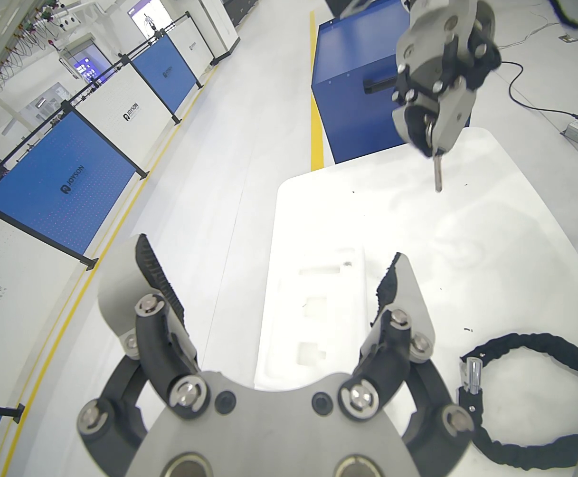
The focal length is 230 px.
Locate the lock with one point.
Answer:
[522, 395]

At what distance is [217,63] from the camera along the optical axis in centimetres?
532.9

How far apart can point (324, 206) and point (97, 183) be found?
10.155 feet

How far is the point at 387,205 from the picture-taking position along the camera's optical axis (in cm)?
57.7

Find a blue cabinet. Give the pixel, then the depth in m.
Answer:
(359, 107), 0.662 m

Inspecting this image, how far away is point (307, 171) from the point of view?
1.760 m

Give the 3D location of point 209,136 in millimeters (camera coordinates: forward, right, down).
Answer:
(2990, -1068, -1373)

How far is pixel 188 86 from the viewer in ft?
14.325

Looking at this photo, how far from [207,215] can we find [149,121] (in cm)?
271.0

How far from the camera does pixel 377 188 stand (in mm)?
618

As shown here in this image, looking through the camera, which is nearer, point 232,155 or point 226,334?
point 226,334

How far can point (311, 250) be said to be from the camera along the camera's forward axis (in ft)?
1.790

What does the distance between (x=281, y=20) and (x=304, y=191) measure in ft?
20.269

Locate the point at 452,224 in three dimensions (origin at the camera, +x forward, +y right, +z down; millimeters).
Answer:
(485, 345, -30)

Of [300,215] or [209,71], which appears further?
[209,71]

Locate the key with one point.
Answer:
(438,174)

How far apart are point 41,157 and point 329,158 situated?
2.855m

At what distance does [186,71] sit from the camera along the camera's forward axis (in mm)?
4339

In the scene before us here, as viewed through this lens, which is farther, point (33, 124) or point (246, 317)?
point (33, 124)

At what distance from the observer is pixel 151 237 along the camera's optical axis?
84.30 inches
